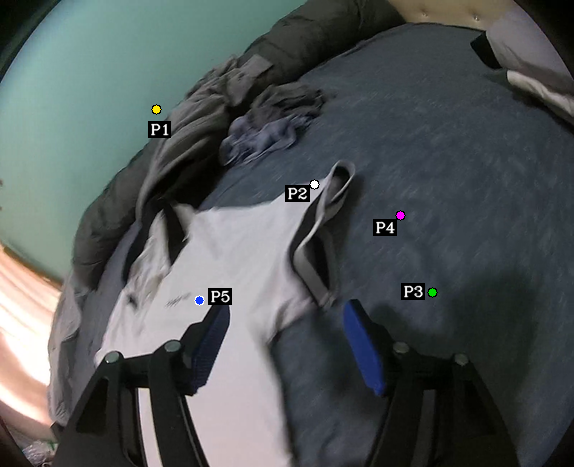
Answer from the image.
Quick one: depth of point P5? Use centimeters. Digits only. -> 24.2
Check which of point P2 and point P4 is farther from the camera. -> point P2
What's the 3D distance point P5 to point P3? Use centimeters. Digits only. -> 23.6
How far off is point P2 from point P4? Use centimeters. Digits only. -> 10.0
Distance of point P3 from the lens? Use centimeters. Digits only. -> 12.5
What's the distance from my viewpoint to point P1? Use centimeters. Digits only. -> 71.6
